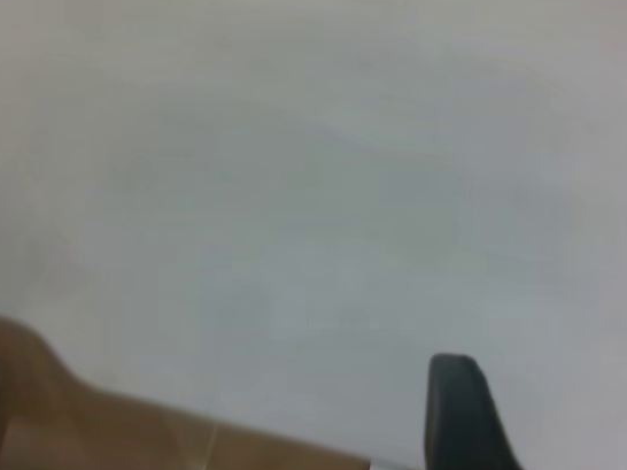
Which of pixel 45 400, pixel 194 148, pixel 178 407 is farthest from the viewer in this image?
pixel 45 400

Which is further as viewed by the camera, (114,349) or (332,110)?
(332,110)

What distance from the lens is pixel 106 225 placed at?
1.442 ft

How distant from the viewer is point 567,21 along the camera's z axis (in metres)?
0.496

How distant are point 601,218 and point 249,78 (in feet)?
0.809

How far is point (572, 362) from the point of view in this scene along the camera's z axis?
420 mm

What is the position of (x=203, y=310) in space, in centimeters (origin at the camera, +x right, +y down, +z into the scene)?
(-6.7, 4.6, 42.3)

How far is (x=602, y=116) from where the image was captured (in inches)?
18.62

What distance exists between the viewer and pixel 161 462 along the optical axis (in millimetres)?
1337

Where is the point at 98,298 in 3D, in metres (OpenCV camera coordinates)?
(-0.131, 0.039, 0.425)

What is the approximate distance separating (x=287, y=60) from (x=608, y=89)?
21.8 cm

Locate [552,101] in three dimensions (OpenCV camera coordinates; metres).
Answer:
(0.161, -0.090, 0.476)

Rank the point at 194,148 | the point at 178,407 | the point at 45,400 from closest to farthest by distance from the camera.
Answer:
the point at 178,407 → the point at 194,148 → the point at 45,400

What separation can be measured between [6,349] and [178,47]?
1123 mm

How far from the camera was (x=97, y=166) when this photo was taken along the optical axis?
0.453m

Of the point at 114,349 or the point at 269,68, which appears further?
the point at 269,68

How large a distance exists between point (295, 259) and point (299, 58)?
14.5 centimetres

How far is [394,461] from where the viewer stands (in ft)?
1.301

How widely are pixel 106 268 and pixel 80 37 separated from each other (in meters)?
0.169

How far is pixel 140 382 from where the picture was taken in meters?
0.409

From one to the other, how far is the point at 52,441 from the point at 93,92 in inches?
42.14

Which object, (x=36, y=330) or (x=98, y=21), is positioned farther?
(x=98, y=21)

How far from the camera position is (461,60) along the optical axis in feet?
1.589
